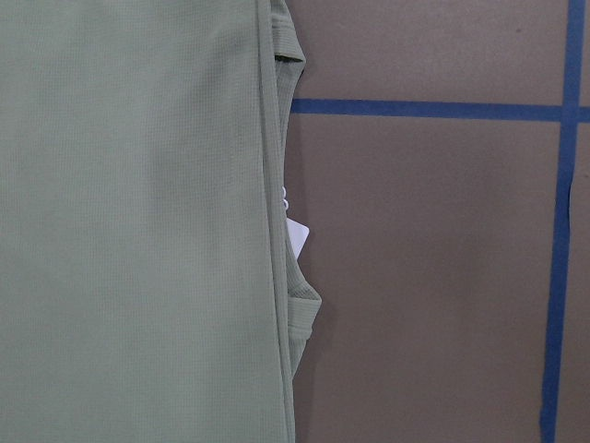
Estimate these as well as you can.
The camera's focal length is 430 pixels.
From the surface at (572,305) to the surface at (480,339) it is 5.9 cm.
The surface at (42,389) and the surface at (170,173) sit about 17.8 cm from each other.
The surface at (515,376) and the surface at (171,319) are 22.3 cm apart.
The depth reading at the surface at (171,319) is 28.6 cm.
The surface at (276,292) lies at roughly 27.8 cm from the camera.
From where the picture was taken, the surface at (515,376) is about 26.5 cm away.
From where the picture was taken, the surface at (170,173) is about 28.8 cm away.
